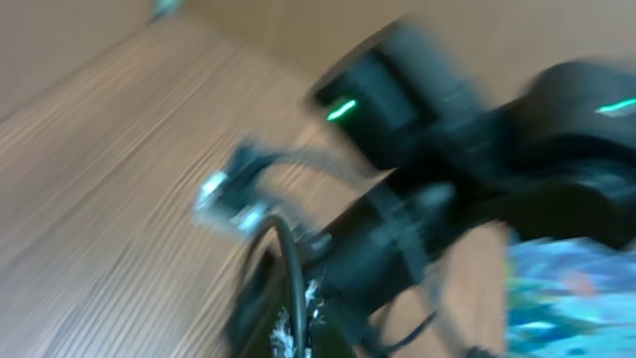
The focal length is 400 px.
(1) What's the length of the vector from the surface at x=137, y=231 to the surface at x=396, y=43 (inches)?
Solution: Straight line: 17.6 in.
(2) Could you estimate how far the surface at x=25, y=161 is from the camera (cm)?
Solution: That's 52.2 cm.
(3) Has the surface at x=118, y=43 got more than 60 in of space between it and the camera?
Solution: Nope.
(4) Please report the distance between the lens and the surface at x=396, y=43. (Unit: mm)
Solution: About 195 mm.
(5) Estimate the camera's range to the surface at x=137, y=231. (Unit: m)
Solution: The camera is 0.520 m from the surface at x=137, y=231.
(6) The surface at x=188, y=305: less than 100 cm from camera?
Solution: Yep.
